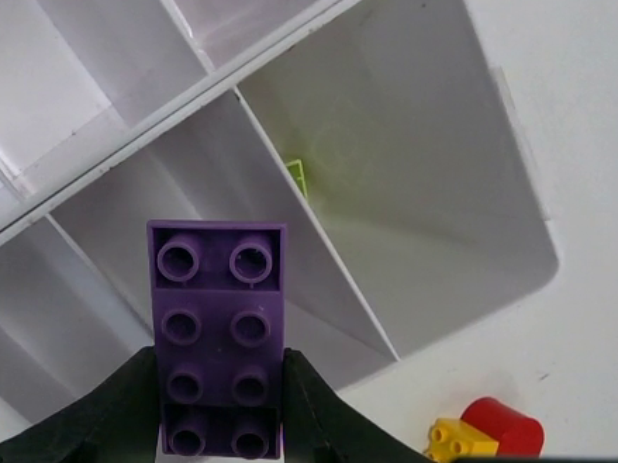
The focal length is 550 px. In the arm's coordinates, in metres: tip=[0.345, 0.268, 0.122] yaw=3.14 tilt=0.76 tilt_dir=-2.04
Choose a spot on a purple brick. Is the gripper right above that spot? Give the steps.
Purple brick: at (216, 269)
Where the gripper would land: (220, 361)
Offset right in the picture ≈ -0.005 m
Offset up in the picture ≈ 0.027 m
Picture right, in the arm's axes = (cos(yaw), sin(yaw)) = (cos(3.14), sin(3.14)) = (-1.000, 0.002)
Picture up, in the arm's axes = (-sin(yaw), cos(yaw)) = (-0.002, -1.000)
Move = offset right × picture right + offset up × picture up = -0.005 × (-1.000, 0.002) + 0.027 × (-0.002, -1.000) = (0.005, -0.027) m
New position = tip + move = (0.345, 0.268) + (0.005, -0.027) = (0.350, 0.241) m
Length of the move = √(0.005² + (-0.027)²) = 0.027 m
Lined up (within 0.02 m)? 0.027 ≥ 0.02, so no
